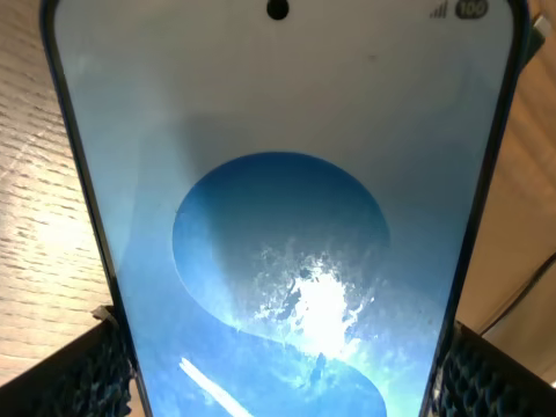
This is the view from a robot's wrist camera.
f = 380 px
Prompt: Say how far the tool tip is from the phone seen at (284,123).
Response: Approx. 0.056m.

